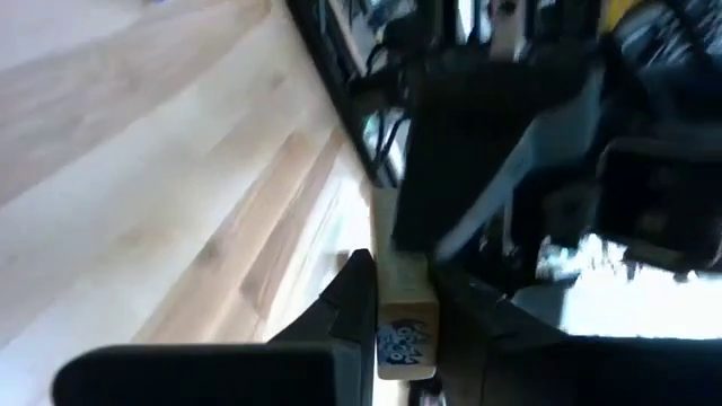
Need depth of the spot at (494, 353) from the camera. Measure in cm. 5.6 centimeters.
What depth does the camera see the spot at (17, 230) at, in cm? Close to 16.2 centimeters.
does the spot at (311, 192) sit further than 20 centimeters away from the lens yes
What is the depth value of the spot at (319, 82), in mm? Its depth is about 482 millimeters.
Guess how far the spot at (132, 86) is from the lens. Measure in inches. I'd estimate 9.0 inches.
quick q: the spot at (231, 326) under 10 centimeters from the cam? no
